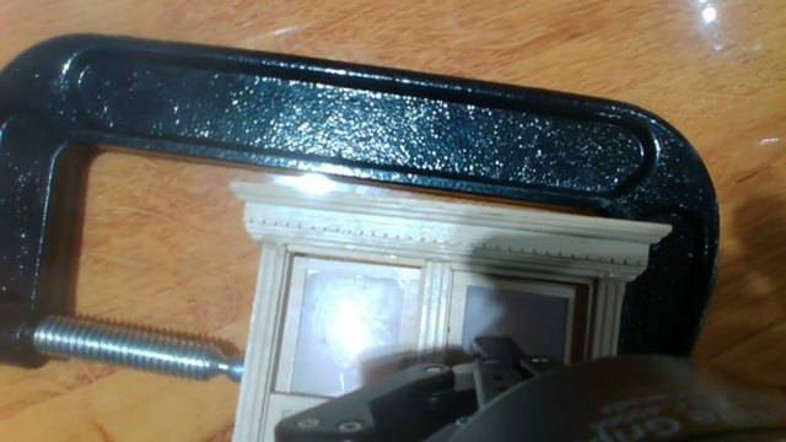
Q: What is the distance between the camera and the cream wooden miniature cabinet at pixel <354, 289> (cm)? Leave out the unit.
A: 21.8
